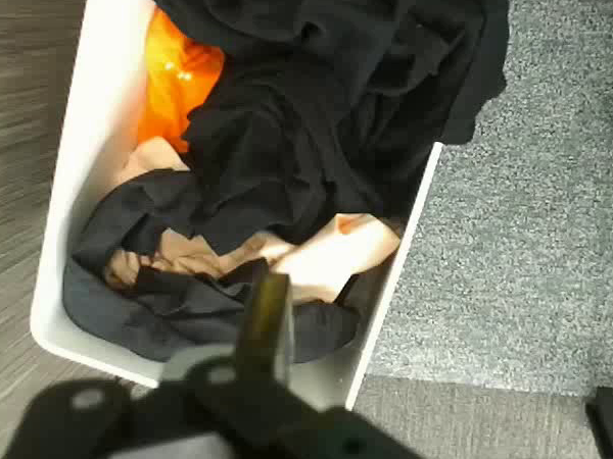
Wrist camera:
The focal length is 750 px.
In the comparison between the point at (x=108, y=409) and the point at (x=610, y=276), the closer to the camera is the point at (x=108, y=409).
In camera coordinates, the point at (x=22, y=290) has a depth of 0.985 m.
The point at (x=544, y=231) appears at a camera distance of 1.439 m.
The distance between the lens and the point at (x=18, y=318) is 0.989 m.
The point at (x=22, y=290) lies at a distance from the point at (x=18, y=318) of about 0.037 m.
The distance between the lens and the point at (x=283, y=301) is 0.144 m.
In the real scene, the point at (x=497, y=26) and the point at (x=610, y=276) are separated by 1.031 m, point to point.
